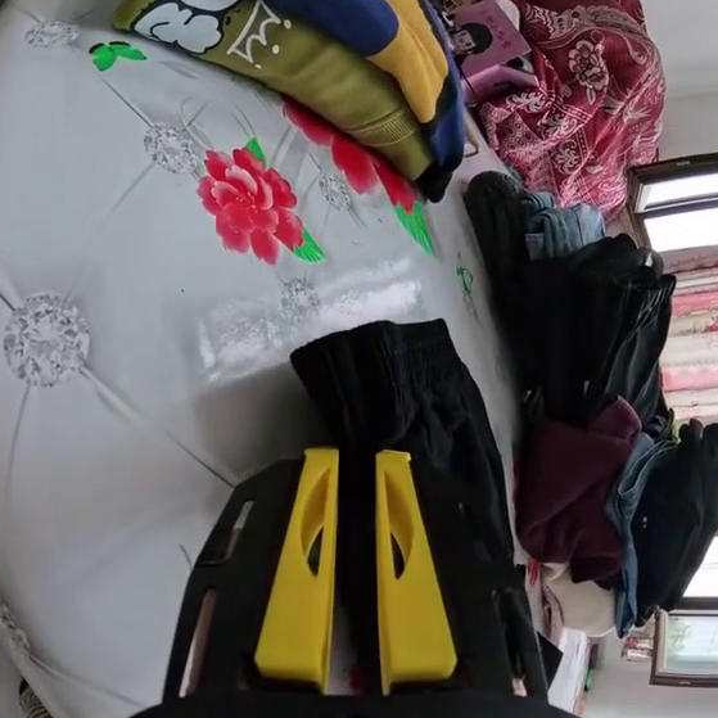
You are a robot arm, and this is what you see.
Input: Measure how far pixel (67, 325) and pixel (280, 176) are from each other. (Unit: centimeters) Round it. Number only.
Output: 21
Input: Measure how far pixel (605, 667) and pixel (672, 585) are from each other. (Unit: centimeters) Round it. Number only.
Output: 257
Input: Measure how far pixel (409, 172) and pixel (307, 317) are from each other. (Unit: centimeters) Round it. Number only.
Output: 28
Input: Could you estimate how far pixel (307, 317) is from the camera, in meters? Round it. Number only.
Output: 0.27
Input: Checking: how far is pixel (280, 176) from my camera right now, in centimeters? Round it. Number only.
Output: 28
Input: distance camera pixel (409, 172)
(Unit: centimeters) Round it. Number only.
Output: 43
